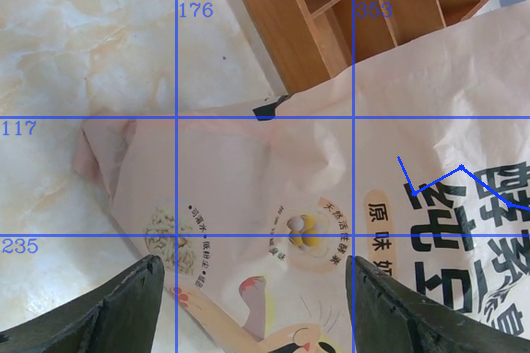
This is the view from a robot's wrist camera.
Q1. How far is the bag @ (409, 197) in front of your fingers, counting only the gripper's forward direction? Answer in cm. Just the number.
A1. 2.5

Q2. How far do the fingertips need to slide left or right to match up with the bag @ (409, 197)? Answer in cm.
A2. right 6.1

